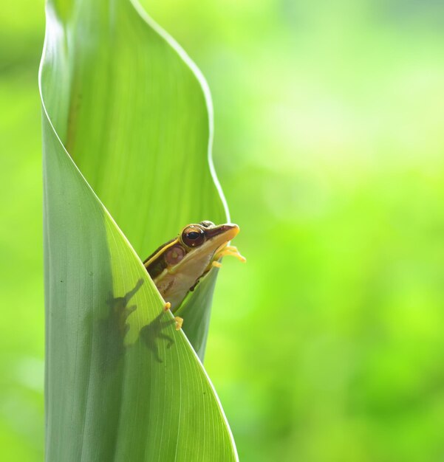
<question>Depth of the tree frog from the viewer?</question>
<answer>224 mm</answer>
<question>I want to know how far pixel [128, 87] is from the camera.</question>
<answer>230 mm</answer>
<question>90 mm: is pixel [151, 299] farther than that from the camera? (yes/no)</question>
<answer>yes</answer>
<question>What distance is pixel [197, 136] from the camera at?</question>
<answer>222 mm</answer>
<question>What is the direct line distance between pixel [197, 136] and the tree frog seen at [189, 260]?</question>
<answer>34 mm</answer>
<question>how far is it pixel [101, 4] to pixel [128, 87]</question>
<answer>24 mm</answer>
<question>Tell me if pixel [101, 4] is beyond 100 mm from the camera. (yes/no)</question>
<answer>yes</answer>
